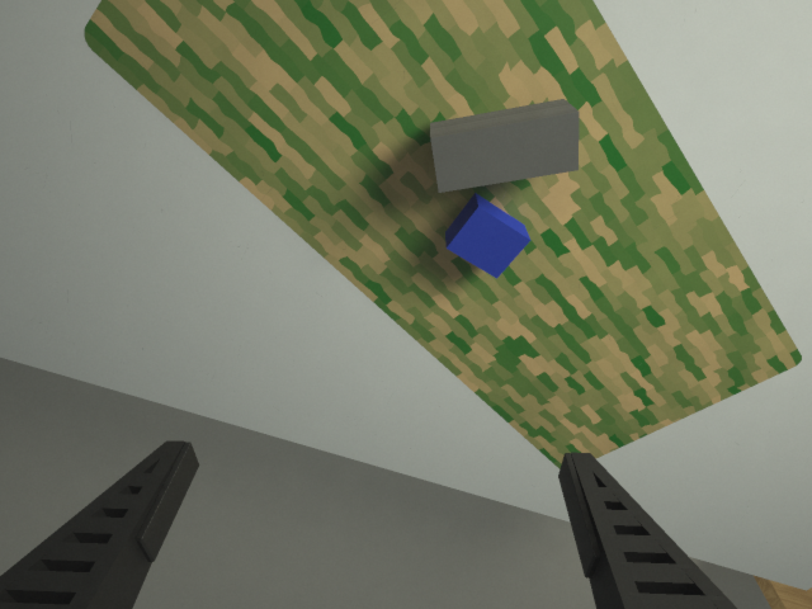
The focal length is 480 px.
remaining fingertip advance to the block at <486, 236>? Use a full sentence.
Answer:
The gripper's remaining advance to be level with the block at <486, 236> is 28.2 cm.
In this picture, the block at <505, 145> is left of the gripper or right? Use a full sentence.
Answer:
In the photo, the block at <505, 145> is found to the right of the gripper.
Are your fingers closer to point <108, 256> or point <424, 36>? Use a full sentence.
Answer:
Of the two candidates, point <108, 256> and point <424, 36>, the one nearest the TCP is point <424, 36>.
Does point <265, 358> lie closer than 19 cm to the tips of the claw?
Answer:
nope
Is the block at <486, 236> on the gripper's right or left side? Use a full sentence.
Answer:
Relative to the gripper, the block at <486, 236> is on the right.
